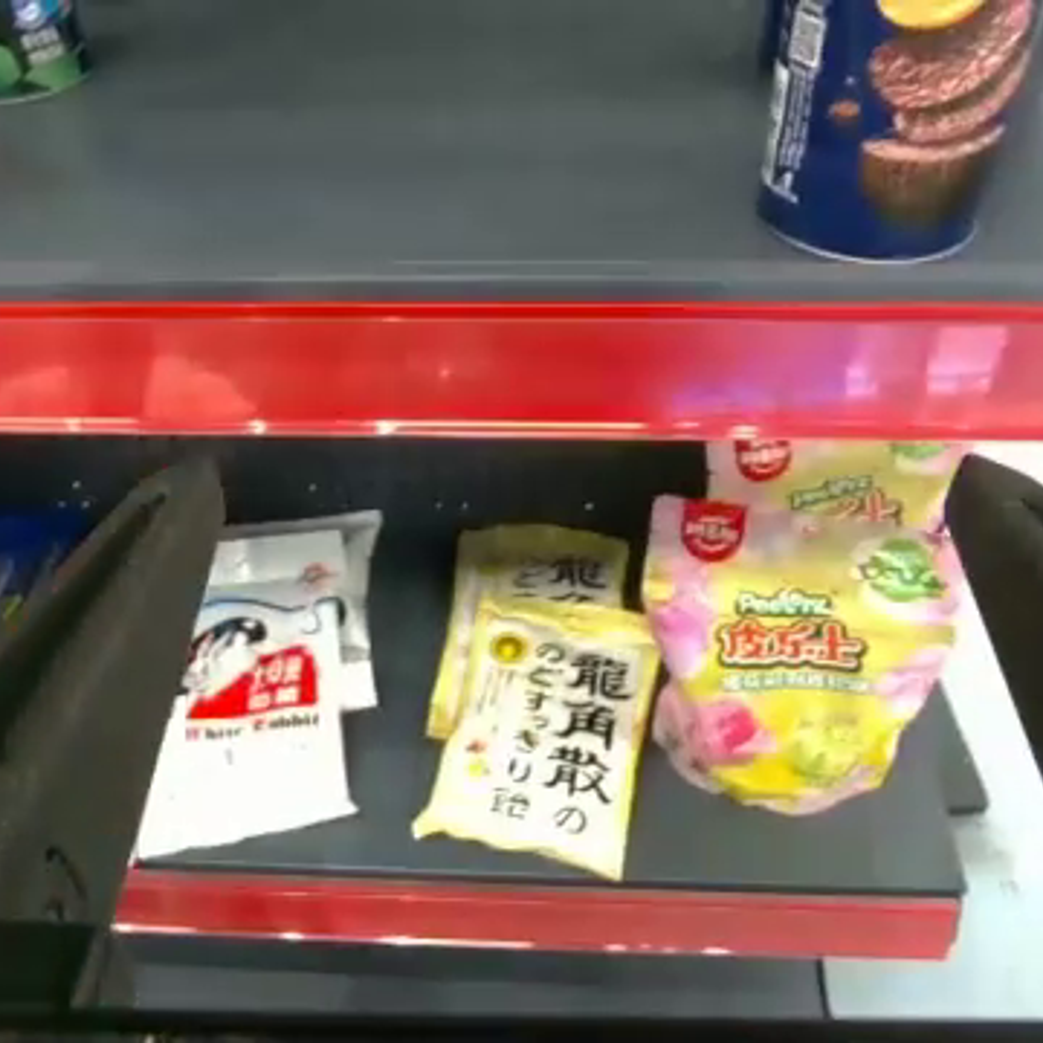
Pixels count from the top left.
- If you packed items into a bag while scanning the picture left to right, would the patterned can @ 899,70 go in after the yellow sachet @ 540,763?
= yes
- Suppose a person claims the patterned can @ 899,70 is farther from the lens than the yellow sachet @ 540,763. Is that person wrong or right?
= wrong
- To tow the patterned can @ 899,70 further from the centre of the photo, which side of it should the rope be tied to, right or left?
= right
